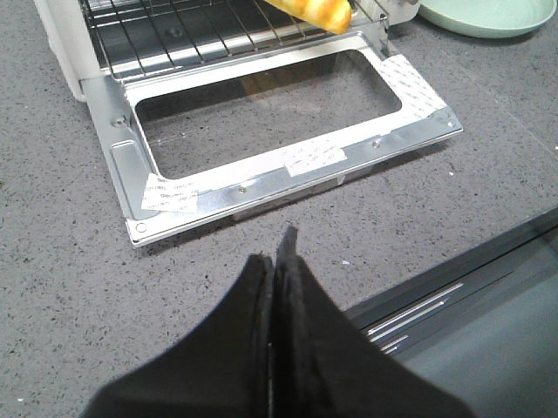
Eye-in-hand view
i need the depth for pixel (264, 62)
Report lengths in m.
0.397 meters
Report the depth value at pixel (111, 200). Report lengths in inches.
13.5 inches
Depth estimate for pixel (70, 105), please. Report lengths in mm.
399 millimeters
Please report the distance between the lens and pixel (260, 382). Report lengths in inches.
2.8 inches
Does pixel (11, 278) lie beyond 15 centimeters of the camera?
yes
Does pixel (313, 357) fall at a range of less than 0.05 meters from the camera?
no
